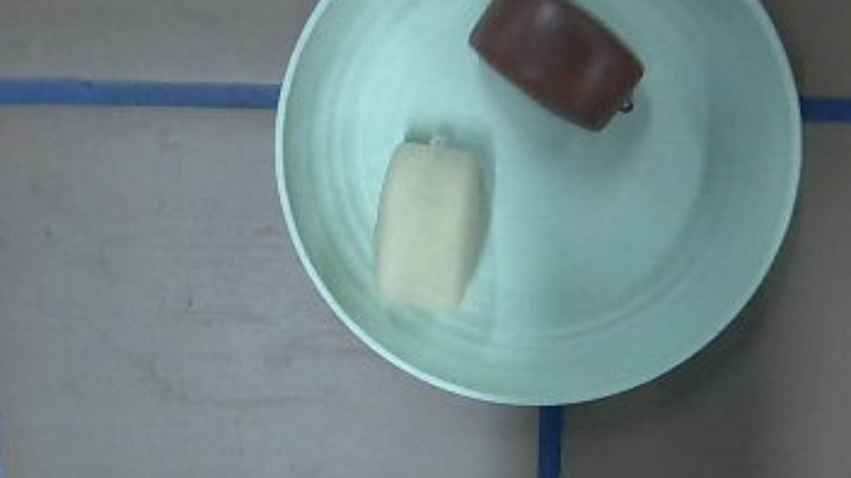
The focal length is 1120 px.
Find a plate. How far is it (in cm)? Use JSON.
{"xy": [634, 232], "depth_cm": 41.2}
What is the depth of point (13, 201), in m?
0.413
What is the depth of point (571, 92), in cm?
39.1
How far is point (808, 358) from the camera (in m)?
0.419
